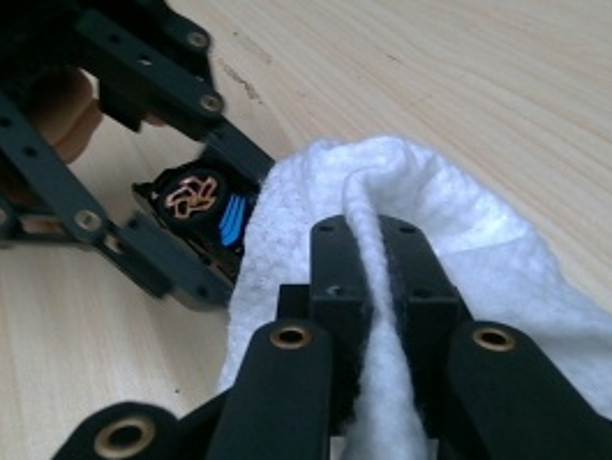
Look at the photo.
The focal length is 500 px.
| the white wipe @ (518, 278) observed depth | 11.0 cm |
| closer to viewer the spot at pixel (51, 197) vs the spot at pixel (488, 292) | the spot at pixel (488, 292) |
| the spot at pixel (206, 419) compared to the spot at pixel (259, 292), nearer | the spot at pixel (206, 419) |
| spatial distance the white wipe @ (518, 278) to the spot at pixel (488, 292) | 1.1 cm |
